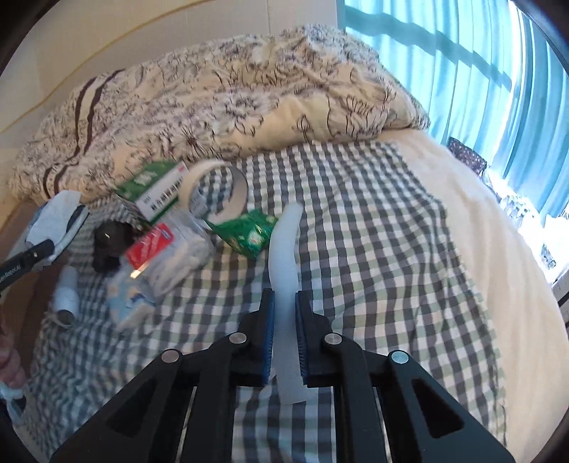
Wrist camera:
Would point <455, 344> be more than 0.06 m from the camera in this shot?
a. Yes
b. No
a.
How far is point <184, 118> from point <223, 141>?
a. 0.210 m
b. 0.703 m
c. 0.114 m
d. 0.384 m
c.
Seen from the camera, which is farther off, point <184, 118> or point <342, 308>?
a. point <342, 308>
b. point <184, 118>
b.
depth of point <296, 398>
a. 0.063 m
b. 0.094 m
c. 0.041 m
b.
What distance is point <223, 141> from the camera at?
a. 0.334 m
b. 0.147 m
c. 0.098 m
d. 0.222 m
a.
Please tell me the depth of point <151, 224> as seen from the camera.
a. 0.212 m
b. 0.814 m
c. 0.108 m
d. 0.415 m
a.
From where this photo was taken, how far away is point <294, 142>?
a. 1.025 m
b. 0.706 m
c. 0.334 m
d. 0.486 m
c.
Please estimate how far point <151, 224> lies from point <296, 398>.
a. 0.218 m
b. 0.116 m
a.
